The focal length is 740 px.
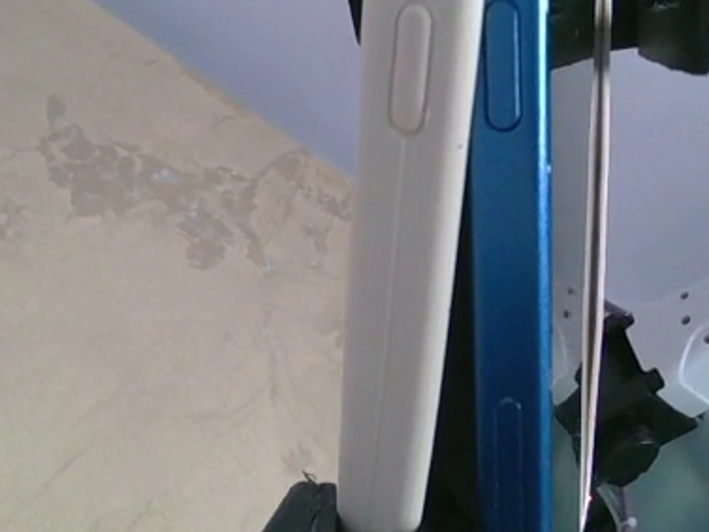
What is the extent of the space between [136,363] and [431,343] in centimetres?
38.2

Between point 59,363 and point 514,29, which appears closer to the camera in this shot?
point 514,29

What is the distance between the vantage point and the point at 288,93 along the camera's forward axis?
740mm

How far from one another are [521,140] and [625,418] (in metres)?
0.422

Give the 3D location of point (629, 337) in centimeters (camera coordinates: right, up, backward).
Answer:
(17.9, -4.6, -47.6)

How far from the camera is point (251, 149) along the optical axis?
2.106 feet

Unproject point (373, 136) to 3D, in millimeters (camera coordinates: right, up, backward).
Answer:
(2, 13, -71)

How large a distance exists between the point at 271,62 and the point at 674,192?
0.427 m

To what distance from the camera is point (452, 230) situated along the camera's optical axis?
0.071 metres

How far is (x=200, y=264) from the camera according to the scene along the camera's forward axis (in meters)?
0.510

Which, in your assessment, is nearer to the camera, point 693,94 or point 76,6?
point 76,6

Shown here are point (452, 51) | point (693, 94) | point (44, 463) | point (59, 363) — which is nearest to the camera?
point (452, 51)

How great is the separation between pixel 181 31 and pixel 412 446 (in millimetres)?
716

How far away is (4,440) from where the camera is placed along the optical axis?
1.161 ft

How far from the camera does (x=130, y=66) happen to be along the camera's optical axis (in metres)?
0.618

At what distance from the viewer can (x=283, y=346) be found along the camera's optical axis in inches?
19.85

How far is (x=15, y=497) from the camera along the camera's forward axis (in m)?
0.340

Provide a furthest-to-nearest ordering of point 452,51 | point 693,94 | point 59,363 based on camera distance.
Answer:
point 693,94 → point 59,363 → point 452,51

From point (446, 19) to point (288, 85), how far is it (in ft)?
2.274

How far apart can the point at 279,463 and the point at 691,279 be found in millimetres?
552

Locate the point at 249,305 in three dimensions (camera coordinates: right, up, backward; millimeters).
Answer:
(-73, -27, -512)

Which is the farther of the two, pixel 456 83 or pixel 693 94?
pixel 693 94

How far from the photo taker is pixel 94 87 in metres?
0.573
